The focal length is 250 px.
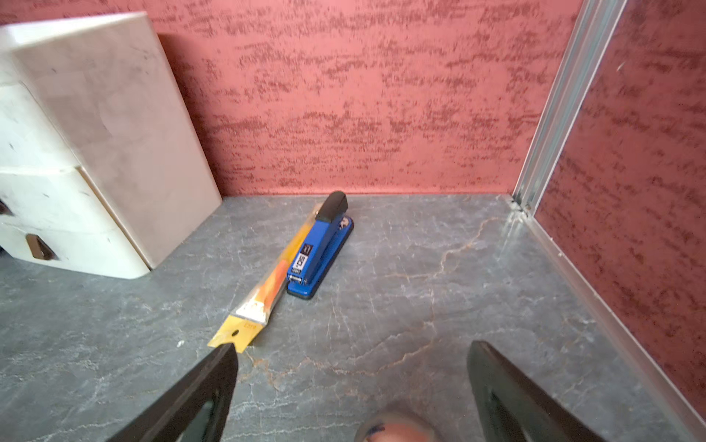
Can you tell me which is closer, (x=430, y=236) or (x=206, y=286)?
(x=206, y=286)

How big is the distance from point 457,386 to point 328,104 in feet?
1.311

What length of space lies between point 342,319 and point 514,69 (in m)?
0.423

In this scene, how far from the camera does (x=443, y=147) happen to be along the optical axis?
450 millimetres

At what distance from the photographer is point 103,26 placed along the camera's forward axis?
274mm

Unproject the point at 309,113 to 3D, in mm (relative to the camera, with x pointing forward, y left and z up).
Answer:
(433, 69, 167)

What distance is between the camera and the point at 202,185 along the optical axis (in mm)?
433

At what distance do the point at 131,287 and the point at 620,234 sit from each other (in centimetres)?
63.8

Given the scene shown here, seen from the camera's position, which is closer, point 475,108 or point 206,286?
point 206,286

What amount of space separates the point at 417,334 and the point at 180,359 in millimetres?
247

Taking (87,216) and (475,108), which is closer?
(87,216)

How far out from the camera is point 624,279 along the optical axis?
30.6 cm

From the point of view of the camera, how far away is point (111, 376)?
0.246 meters

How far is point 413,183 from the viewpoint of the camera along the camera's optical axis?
495mm

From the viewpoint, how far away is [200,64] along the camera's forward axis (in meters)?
0.401

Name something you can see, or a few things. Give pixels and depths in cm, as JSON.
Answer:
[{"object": "spoon", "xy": [397, 426], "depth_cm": 18.6}]

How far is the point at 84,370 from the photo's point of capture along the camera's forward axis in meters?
0.252

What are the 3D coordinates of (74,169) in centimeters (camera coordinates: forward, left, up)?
(26.1, 29.1, 4.6)
